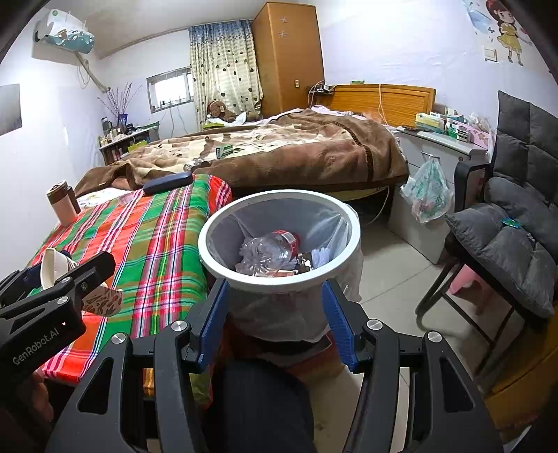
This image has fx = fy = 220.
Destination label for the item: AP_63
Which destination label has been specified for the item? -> The specified destination label is AP_63.
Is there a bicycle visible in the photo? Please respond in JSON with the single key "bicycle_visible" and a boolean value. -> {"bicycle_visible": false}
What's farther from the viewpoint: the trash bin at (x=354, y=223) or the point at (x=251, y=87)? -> the point at (x=251, y=87)
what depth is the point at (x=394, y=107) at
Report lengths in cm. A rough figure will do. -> 108 centimetres
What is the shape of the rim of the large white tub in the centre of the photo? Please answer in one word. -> Oval
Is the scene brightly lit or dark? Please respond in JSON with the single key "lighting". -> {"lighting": "brightly lit"}
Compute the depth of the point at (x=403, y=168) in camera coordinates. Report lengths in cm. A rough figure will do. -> 82 centimetres
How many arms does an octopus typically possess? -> An octopus typically possesses eight arms.
